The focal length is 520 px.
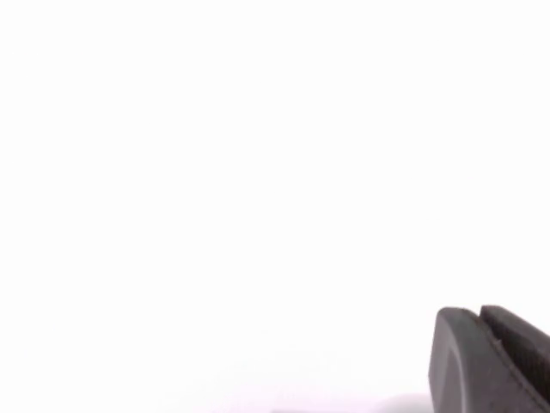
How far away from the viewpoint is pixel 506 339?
96mm

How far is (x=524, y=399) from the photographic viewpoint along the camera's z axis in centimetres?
7.6

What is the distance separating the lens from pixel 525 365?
3.54 inches

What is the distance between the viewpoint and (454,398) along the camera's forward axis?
9.7 cm

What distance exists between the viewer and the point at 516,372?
3.30 inches
